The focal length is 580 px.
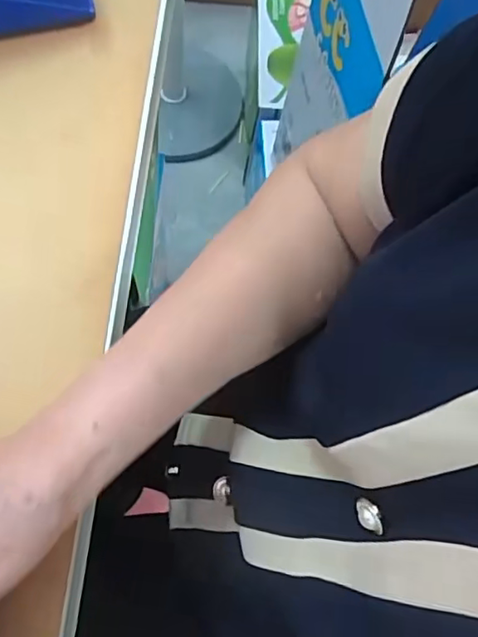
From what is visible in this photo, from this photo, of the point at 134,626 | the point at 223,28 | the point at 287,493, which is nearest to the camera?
the point at 287,493

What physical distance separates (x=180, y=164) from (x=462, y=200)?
97.6 cm

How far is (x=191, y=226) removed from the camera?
1127 millimetres

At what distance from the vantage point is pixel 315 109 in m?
0.703

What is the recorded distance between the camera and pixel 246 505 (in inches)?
12.74

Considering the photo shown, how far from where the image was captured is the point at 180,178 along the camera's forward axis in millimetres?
1136

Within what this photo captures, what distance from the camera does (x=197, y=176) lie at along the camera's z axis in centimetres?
115.1

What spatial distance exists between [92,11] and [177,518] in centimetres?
39.5

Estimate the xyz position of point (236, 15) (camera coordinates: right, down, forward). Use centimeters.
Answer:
(-1.1, -67.2, 132.7)

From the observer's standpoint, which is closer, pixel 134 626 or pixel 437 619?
pixel 437 619

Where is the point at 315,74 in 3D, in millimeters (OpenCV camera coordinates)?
(86, -280, 691)

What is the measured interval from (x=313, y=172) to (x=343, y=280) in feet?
0.212

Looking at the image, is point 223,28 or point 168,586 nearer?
point 168,586

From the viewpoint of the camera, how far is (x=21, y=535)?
0.233m

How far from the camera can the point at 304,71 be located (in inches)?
28.73

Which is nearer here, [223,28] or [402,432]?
[402,432]

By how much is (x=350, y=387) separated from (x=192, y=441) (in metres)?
0.203

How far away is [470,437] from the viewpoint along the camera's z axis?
201mm

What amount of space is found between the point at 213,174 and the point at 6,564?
1.014m

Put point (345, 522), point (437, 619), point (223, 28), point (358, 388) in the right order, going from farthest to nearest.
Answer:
1. point (223, 28)
2. point (345, 522)
3. point (358, 388)
4. point (437, 619)

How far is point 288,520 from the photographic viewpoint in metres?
0.301

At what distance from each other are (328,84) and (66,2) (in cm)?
31.5

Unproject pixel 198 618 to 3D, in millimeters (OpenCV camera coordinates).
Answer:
(-34, 252, 469)
